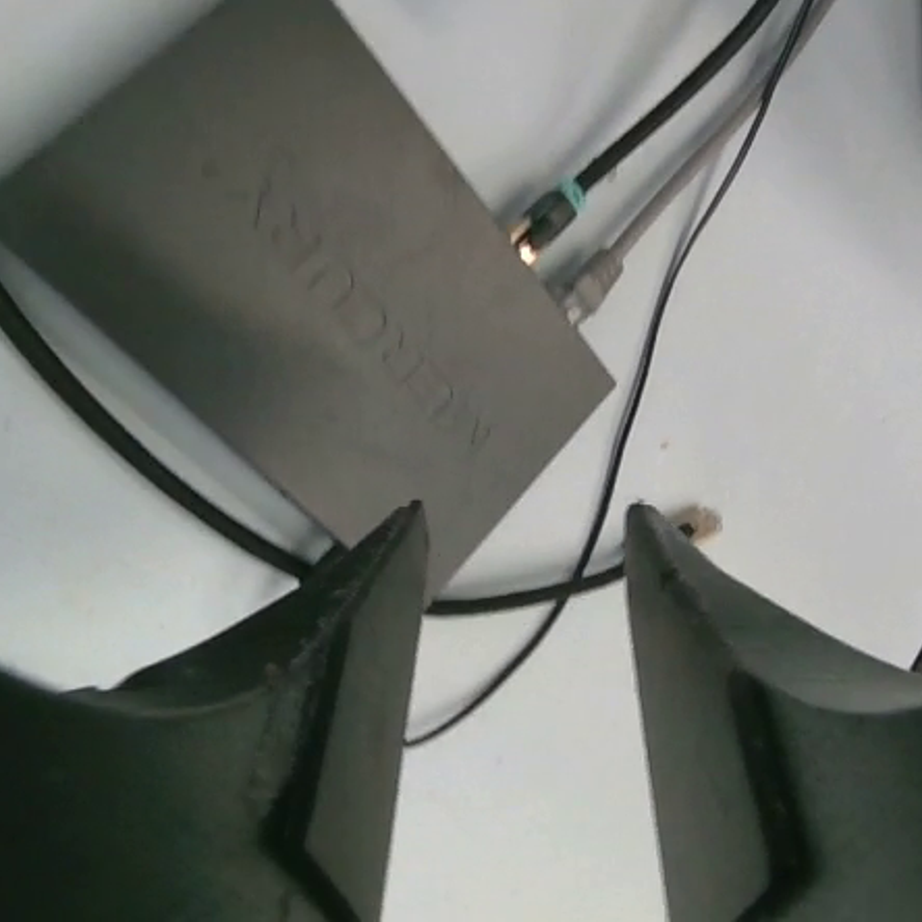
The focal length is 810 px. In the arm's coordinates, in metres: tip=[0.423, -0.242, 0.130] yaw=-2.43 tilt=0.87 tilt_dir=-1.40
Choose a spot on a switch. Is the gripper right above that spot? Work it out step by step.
Switch: pixel (285, 279)
Spot straight below the gripper: (349, 448)
Offset right in the picture ≈ -0.015 m
Offset up in the picture ≈ 0.046 m
Picture right, in the arm's axes = (cos(yaw), sin(yaw)) = (cos(-2.43), sin(-2.43)) = (-0.757, -0.653)
Picture up, in the arm's axes = (-sin(yaw), cos(yaw)) = (0.653, -0.757)
Move = offset right · picture right + offset up · picture up = -0.015 · (-0.757, -0.653) + 0.046 · (0.653, -0.757) = (0.041, -0.025) m
Goal = tip + move = (0.423, -0.242) + (0.041, -0.025) = (0.464, -0.267) m
Distance to move = √(0.041² + (-0.025)²) = 0.048 m
Lined up (within 0.02 m)? 0.048 ≥ 0.02, so no
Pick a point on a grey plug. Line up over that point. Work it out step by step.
Grey plug: pixel (590, 297)
Spot straight below the gripper: (349, 448)
Offset right in the picture ≈ 0.087 m
Offset up in the picture ≈ 0.041 m
Picture right, in the arm's axes = (cos(yaw), sin(yaw)) = (cos(-2.43), sin(-2.43)) = (-0.757, -0.653)
Picture up, in the arm's axes = (-sin(yaw), cos(yaw)) = (0.653, -0.757)
Move = offset right · picture right + offset up · picture up = 0.087 · (-0.757, -0.653) + 0.041 · (0.653, -0.757) = (-0.039, -0.088) m
Goal = tip + move = (0.423, -0.242) + (-0.039, -0.088) = (0.384, -0.330) m
Distance to move = √((-0.039)² + (-0.088)²) = 0.096 m
Lined up before moving (within 0.02 m)? 0.096 ≥ 0.02, so no
